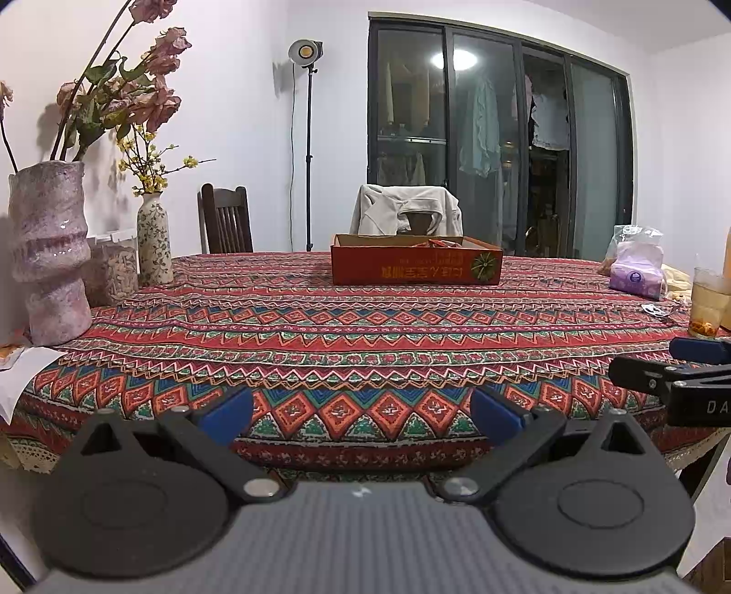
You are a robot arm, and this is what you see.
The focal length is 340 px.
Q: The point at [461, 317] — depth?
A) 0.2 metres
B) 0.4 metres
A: B
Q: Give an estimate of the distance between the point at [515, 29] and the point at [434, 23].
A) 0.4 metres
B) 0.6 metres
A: B
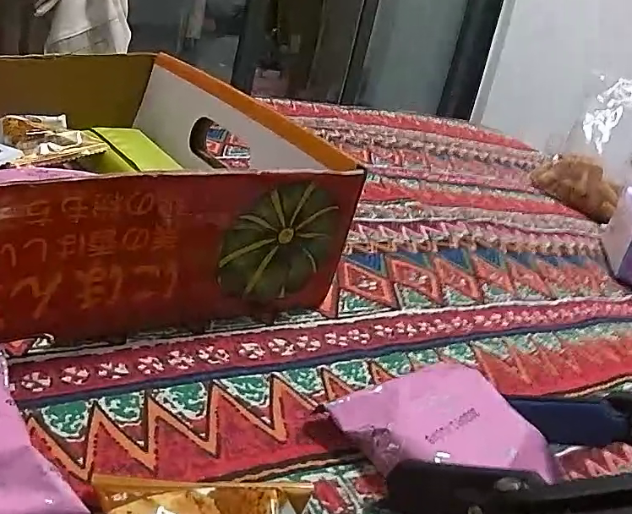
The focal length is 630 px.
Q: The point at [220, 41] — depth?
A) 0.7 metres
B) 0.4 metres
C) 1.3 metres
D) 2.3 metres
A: D
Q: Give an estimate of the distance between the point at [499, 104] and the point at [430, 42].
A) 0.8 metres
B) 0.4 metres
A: B
